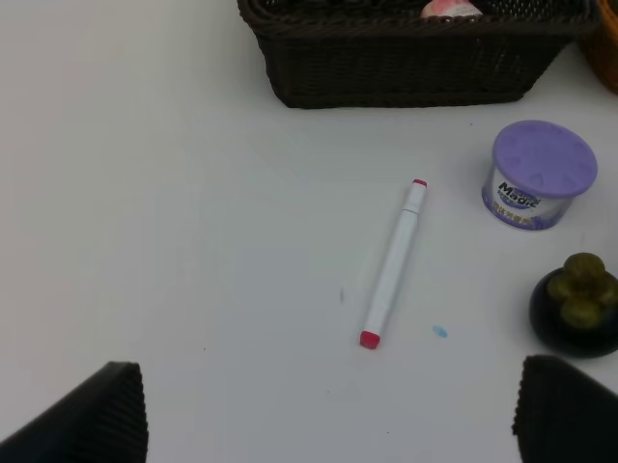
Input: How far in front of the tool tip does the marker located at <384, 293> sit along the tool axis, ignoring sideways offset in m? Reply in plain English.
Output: The marker located at <384, 293> is 0.362 m ahead.
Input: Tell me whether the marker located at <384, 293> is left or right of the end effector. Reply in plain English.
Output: Confirmed: right.
